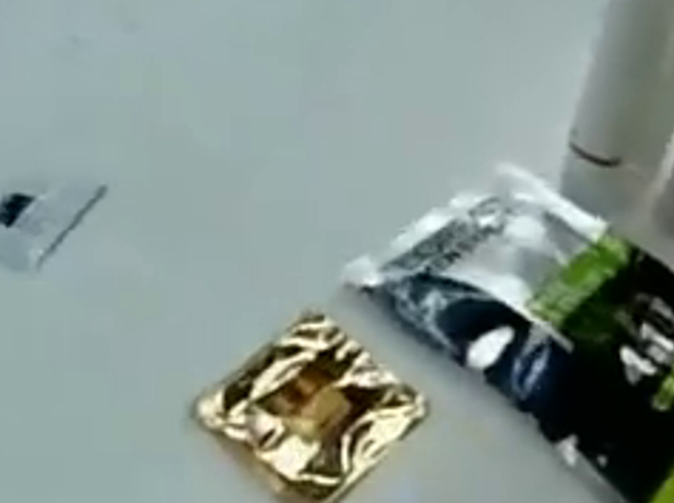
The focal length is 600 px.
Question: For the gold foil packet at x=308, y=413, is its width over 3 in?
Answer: No

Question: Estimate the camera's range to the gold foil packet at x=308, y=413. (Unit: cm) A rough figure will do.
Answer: ~21 cm

